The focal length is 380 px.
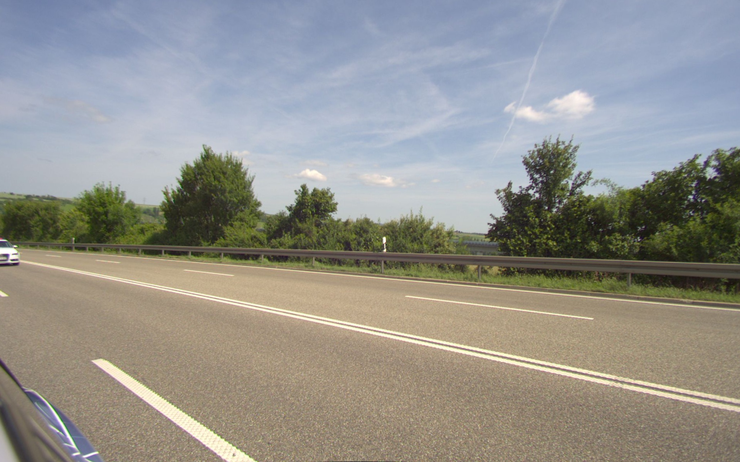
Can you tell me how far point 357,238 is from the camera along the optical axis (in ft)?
62.9

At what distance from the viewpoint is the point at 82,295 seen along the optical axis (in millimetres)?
9988

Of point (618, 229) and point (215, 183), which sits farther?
point (215, 183)

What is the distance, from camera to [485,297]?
9.36 metres

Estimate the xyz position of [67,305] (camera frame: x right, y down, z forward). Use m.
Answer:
(-6.51, 1.62, 8.42)

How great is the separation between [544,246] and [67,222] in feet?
203

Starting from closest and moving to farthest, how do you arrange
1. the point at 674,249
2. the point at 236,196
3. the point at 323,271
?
the point at 674,249 < the point at 323,271 < the point at 236,196

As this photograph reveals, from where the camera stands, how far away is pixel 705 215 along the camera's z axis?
11.3 metres

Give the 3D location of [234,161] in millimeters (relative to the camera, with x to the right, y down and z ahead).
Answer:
(-10052, -5127, 29699)

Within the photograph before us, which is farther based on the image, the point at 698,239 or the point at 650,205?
the point at 650,205

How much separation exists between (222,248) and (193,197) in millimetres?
5973

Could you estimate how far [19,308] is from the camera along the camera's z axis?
8.14 m

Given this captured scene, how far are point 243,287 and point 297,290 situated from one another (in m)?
1.89

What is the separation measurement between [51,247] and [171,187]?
75.1ft

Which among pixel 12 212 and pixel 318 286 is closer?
pixel 318 286

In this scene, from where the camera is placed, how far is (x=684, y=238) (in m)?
10.6

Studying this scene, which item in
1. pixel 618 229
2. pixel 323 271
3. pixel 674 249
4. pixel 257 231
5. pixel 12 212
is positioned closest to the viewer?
pixel 674 249

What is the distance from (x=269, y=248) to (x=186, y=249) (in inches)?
256

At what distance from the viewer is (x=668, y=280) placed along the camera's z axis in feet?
35.8

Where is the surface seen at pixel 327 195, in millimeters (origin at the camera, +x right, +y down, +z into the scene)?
(-2263, -2099, 23851)

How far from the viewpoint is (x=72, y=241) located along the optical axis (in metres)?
39.8

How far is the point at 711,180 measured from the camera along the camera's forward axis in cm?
1125

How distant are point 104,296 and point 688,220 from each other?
53.6ft
